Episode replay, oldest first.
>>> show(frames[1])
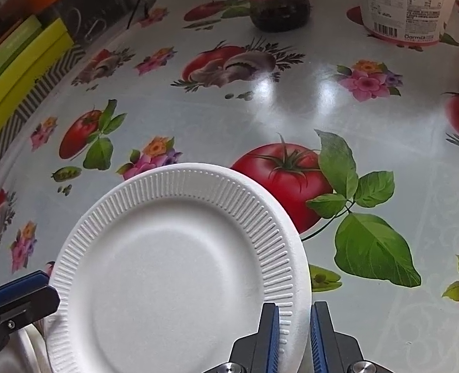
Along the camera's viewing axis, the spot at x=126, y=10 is 57.1 cm out.
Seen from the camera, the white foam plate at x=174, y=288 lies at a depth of 15.9 cm.
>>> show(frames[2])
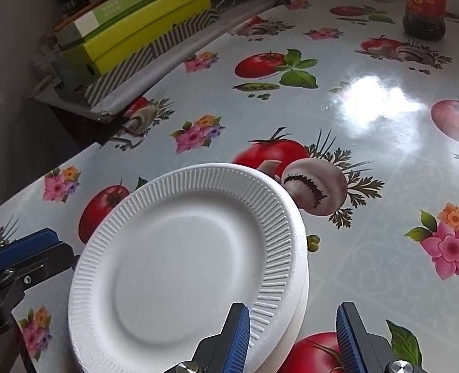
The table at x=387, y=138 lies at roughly 22.0 cm from the camera.
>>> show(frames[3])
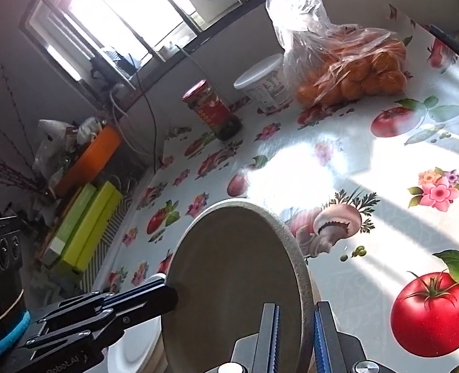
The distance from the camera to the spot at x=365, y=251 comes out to 24.2 cm.
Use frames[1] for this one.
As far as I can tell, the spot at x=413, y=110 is 17.8 cm from the camera.
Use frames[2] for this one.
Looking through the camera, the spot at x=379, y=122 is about 23.4 cm away.
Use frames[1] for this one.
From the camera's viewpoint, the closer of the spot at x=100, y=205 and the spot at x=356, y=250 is the spot at x=356, y=250.
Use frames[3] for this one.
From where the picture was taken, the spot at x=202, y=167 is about 64.5 cm away.
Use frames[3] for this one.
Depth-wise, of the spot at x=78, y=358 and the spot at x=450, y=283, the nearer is the spot at x=78, y=358.
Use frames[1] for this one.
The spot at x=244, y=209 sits 15.9 cm from the camera.
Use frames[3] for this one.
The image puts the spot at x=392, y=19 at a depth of 50.5 cm.
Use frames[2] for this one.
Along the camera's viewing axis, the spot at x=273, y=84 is 31.7 cm out.
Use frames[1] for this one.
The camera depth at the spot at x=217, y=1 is 40.7 cm.
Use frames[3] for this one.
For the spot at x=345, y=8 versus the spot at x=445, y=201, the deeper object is the spot at x=345, y=8.
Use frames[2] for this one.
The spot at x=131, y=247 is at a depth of 22.1 cm.
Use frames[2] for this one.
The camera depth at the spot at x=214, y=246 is 18.9 cm.
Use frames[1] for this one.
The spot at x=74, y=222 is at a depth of 23.0 cm.
